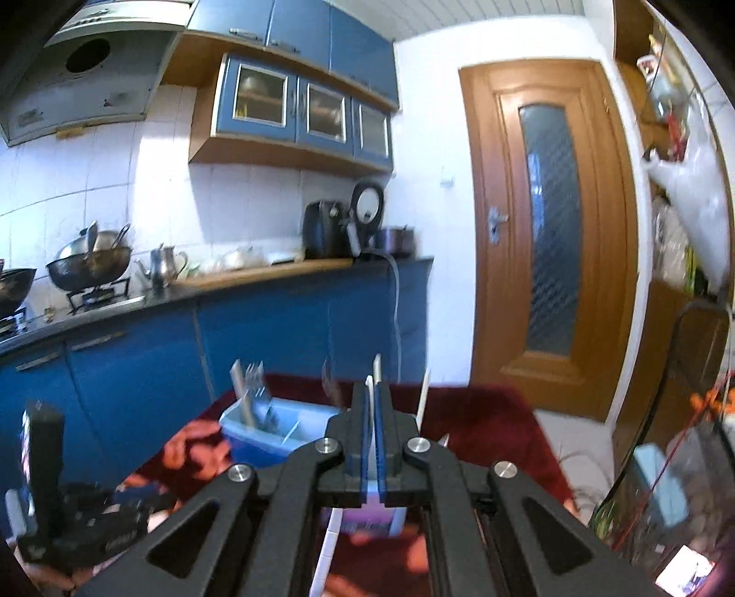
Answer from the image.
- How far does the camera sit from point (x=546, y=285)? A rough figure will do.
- 116 centimeters
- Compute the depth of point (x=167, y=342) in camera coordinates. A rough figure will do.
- 58 centimeters
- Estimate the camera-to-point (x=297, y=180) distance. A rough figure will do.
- 137 centimeters
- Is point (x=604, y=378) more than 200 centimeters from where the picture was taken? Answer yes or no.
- No
